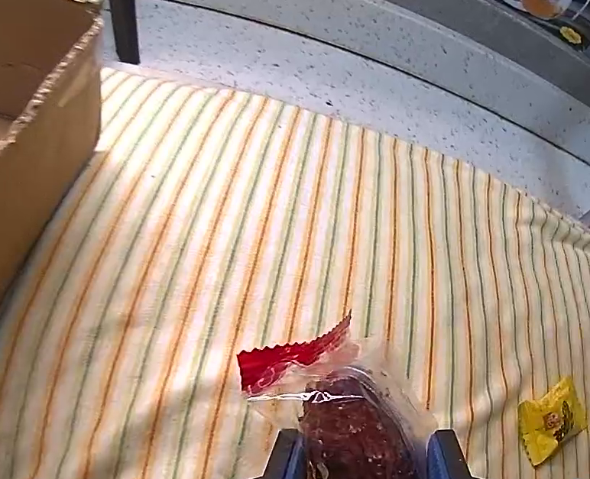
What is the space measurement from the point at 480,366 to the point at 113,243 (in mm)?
154

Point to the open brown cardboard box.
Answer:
[15,121]

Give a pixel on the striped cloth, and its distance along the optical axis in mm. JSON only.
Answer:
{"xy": [237, 211], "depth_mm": 191}

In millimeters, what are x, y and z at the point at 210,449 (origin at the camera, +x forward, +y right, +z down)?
(135, -28, 64)

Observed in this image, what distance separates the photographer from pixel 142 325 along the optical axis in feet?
0.50

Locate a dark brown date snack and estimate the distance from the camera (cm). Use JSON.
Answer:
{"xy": [360, 457], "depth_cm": 10.6}

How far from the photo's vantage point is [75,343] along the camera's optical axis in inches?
5.57

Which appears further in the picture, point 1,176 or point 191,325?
point 191,325

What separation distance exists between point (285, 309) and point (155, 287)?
48 millimetres

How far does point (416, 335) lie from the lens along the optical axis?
0.589ft

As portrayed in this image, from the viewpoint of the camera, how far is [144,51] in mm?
290

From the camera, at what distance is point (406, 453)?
0.11m

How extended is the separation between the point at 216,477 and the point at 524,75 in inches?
14.39

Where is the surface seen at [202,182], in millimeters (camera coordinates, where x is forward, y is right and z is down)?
(195, -39, -24)

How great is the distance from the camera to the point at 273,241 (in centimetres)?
18.7

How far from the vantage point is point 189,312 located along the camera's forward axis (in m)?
0.16

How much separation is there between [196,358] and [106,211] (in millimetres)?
69

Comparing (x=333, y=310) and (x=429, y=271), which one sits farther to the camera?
(x=429, y=271)

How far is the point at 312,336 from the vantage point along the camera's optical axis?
167 millimetres

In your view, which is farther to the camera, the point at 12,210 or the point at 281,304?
the point at 281,304
